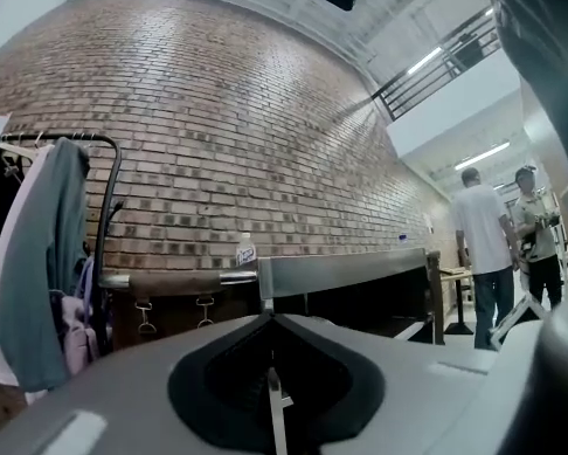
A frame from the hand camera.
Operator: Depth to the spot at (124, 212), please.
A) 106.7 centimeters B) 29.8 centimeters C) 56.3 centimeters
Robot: C
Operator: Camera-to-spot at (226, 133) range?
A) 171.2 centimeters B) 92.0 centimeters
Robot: B
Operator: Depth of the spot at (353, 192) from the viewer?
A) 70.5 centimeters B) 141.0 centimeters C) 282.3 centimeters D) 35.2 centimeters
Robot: B
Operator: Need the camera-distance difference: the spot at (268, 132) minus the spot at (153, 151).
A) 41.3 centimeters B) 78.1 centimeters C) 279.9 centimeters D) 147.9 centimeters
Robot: A
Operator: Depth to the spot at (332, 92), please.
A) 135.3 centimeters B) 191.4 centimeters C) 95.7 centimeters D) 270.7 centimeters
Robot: B
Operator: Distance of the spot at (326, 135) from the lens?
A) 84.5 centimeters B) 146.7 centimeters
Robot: B
